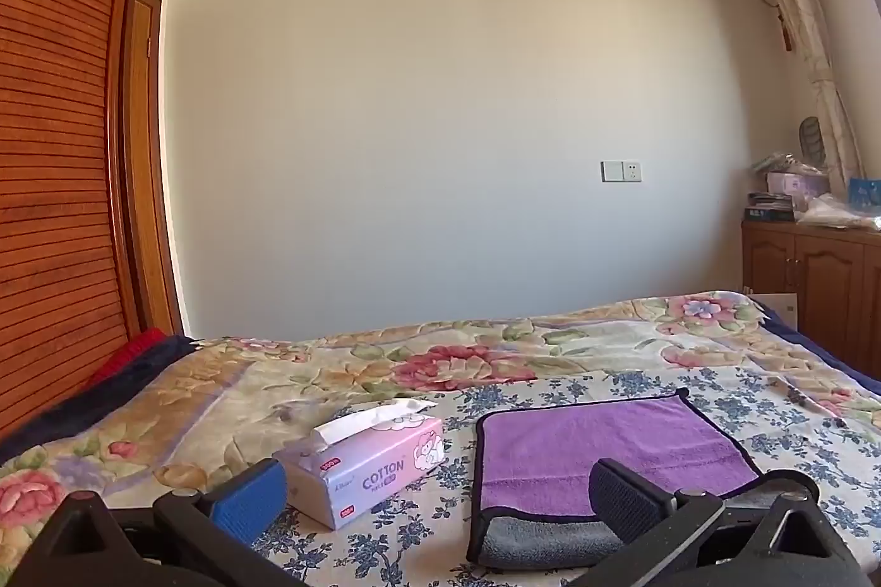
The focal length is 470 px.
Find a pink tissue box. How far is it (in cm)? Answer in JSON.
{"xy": [333, 485], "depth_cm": 38.4}
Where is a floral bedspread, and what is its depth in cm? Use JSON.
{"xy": [231, 402], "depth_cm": 74.8}
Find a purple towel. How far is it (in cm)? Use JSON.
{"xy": [536, 456], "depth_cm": 48.9}
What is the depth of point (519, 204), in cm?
177.8
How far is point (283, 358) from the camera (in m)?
1.01
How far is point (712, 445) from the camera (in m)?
0.44
